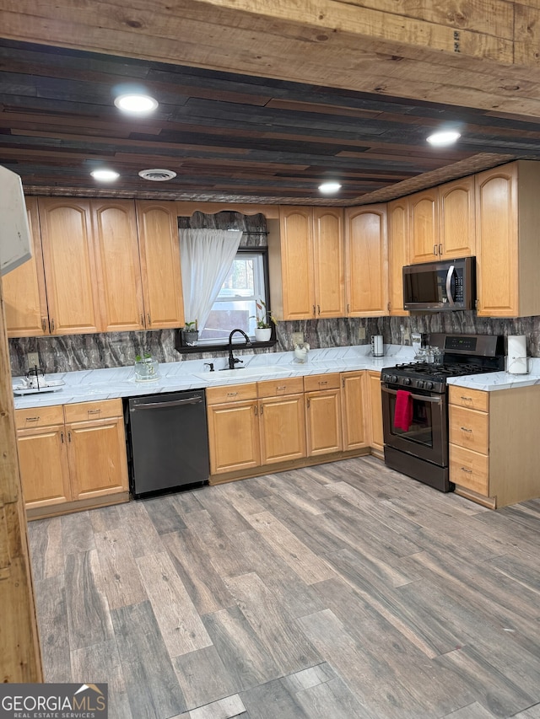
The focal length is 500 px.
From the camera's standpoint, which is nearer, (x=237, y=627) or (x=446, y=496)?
(x=237, y=627)

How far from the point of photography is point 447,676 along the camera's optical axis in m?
1.95

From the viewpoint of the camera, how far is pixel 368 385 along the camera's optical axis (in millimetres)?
4578

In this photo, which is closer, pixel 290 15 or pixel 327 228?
pixel 290 15

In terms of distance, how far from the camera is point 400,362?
4.74 meters

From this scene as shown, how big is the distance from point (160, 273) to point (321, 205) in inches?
63.1

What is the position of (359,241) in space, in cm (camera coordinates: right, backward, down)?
(84, -467, -110)

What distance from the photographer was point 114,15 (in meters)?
1.08

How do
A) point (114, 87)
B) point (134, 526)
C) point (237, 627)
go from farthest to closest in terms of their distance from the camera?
point (134, 526) → point (237, 627) → point (114, 87)

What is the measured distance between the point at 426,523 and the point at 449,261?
1940 millimetres

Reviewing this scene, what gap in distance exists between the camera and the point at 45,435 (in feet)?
11.7

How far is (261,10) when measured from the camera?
44.3 inches

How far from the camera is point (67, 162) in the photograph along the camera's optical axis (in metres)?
2.92

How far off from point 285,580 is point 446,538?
1.05 meters

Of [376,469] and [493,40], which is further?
[376,469]

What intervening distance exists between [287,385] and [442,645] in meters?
2.46

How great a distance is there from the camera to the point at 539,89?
1573mm

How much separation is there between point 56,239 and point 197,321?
1337 millimetres

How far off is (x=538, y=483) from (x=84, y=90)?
12.0 feet

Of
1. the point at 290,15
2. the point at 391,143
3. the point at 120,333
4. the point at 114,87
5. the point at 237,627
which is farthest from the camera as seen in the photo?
the point at 120,333

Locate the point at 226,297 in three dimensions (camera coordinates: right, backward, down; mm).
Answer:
(-410, -4730, -589)

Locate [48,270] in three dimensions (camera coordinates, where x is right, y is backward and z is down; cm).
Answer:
(-167, -377, -67)

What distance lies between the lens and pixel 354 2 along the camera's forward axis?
3.97 ft
